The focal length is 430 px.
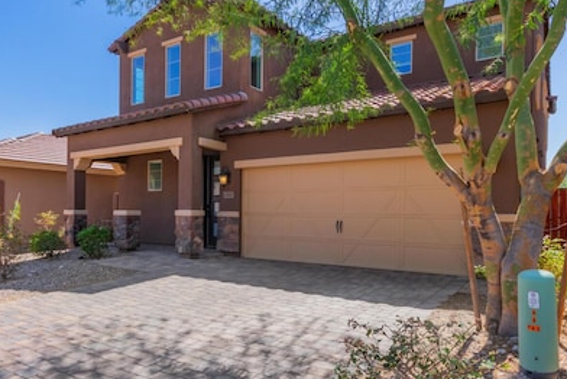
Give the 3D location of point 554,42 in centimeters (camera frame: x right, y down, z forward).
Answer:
(286, -155, 515)

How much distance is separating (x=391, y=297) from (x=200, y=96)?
903cm

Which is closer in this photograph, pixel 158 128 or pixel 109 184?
pixel 158 128

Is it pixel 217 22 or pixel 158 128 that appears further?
pixel 158 128

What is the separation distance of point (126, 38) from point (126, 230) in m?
7.34

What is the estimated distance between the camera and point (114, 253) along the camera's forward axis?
11.7 metres

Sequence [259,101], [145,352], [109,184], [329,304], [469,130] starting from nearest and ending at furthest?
1. [145,352]
2. [469,130]
3. [329,304]
4. [259,101]
5. [109,184]

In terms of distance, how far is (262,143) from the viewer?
38.3ft

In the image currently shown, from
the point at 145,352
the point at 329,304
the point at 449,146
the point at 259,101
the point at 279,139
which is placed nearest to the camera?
the point at 145,352

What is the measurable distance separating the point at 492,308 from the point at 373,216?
198 inches

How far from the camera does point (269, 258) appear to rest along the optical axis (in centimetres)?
1163

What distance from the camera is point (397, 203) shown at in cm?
1017

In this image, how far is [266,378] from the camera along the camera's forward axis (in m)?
3.99

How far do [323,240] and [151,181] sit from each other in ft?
23.6

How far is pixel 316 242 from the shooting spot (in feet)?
36.3

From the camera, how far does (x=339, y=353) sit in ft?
15.4

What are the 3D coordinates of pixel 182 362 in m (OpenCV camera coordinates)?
(-1.05, 1.81, 4.29)

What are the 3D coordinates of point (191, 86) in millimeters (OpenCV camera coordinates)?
(-3018, -3331, 13924)

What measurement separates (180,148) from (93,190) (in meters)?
8.31

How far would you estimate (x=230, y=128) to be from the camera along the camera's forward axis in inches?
469

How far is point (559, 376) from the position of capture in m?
4.26

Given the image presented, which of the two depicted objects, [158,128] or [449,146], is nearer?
[449,146]

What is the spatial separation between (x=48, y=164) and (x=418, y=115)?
15087 mm
